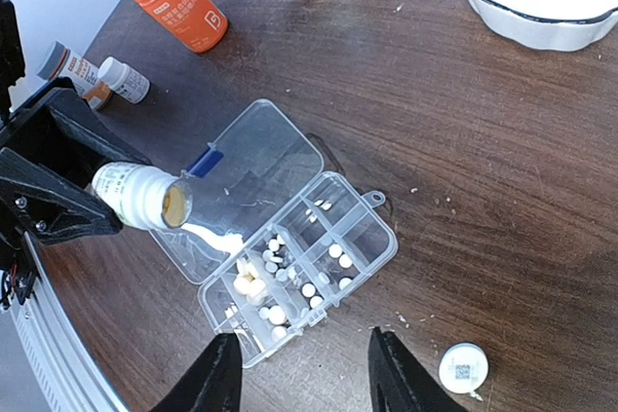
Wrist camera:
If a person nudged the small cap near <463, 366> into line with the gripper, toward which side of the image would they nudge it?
Left
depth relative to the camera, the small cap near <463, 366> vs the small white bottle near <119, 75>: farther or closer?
Closer
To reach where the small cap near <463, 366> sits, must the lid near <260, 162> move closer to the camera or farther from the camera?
Closer
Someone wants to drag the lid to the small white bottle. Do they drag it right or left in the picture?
Left
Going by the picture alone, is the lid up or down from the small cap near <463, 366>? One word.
Up
